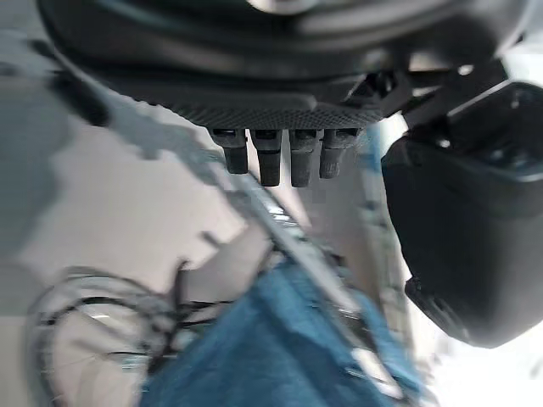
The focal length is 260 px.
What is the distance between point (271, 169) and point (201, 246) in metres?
0.676

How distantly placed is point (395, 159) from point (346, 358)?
36.8cm

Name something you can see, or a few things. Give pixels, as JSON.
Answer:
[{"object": "blue cloth", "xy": [280, 347]}, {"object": "wheel", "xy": [85, 330]}]

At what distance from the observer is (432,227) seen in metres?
0.066

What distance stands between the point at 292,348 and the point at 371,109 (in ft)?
1.212

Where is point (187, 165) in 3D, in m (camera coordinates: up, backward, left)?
(0.129, -0.697, 0.267)

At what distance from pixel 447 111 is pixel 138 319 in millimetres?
919

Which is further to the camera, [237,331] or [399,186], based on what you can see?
[237,331]

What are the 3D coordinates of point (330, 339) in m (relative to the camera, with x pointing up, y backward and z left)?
(-0.188, -0.380, -0.067)

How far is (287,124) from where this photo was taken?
3.04 inches

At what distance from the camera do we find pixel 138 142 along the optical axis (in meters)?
0.637

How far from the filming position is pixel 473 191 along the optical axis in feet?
0.169

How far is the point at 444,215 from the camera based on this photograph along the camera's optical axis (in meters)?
0.061

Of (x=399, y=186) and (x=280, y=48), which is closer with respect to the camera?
(x=280, y=48)

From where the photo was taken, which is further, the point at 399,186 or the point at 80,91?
the point at 80,91

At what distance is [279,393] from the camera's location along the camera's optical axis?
32.7cm

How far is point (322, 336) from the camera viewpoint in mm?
380

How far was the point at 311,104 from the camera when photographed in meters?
0.063
